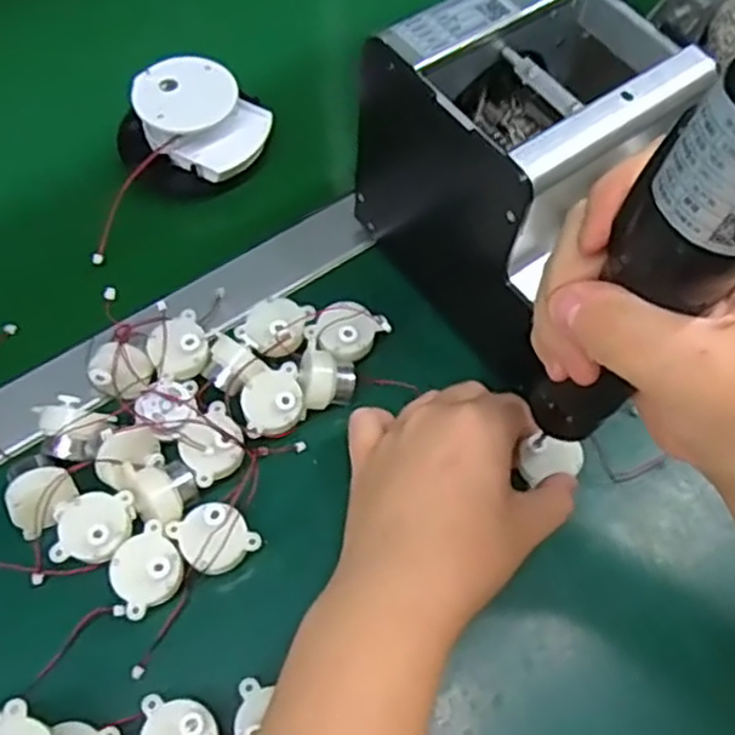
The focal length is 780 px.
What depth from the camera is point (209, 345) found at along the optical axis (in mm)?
426

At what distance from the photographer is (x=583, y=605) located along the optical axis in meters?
0.391

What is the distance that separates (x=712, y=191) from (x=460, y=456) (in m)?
0.158

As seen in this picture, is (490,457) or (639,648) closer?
(490,457)

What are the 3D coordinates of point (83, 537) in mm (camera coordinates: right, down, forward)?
(-136, 81, 373)

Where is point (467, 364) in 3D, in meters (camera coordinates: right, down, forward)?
(0.058, -0.002, 0.454)

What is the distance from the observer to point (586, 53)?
16.49 inches

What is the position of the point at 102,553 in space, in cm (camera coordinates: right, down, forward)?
(-12.6, 8.9, 37.2)

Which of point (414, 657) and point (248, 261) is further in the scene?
point (248, 261)

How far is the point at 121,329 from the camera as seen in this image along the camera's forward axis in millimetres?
418

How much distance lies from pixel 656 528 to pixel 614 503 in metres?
0.025

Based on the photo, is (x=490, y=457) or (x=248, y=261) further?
(x=248, y=261)

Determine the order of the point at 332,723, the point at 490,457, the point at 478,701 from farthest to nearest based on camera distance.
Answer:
the point at 478,701 → the point at 490,457 → the point at 332,723

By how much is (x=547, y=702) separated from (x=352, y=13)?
81.9 centimetres

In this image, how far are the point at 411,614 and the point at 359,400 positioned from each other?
0.496 ft

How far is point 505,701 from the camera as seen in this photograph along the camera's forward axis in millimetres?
371

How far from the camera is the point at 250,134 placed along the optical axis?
1.641 ft

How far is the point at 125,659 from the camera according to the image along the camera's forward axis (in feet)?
1.210

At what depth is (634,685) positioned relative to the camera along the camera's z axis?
37.7 cm

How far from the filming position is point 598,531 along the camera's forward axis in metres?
0.407

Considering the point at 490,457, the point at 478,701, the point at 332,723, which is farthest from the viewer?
the point at 478,701

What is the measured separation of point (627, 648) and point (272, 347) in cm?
23.6

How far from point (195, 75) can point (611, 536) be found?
367 mm
